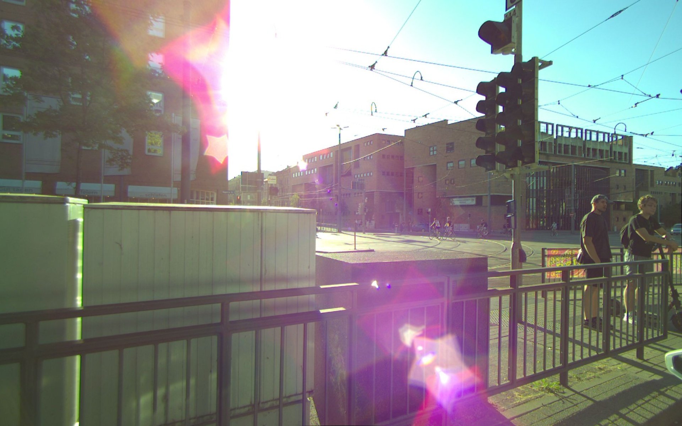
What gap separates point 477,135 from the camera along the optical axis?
5173mm

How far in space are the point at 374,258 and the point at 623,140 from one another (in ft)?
291

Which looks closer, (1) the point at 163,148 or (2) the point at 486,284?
(2) the point at 486,284

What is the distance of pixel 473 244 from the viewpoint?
21631 millimetres

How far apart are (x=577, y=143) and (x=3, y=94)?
275ft

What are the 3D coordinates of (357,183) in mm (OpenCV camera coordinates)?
(1806, -4010, 45202)

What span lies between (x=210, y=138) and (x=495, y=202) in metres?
51.1

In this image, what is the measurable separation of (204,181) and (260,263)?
1733cm

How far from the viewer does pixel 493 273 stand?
33.4ft

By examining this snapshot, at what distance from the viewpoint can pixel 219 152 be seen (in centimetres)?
2742

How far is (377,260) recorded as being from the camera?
1338 cm

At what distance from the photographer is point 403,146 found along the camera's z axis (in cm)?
7752

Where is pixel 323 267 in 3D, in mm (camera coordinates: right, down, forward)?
(-627, 1584, 11025)

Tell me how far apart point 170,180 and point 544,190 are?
63.3 metres

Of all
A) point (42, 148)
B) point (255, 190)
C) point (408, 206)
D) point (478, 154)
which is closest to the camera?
point (478, 154)

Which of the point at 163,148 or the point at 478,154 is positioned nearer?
the point at 478,154

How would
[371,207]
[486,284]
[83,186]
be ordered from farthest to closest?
[371,207]
[83,186]
[486,284]

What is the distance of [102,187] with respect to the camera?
76.6 feet

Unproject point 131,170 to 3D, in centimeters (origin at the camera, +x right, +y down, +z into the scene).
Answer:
(-1491, -302, 2457)

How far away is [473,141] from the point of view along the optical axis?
5.49 meters

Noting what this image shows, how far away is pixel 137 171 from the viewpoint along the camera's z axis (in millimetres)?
24735

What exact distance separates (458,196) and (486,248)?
5024cm

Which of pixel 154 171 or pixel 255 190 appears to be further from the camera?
pixel 255 190
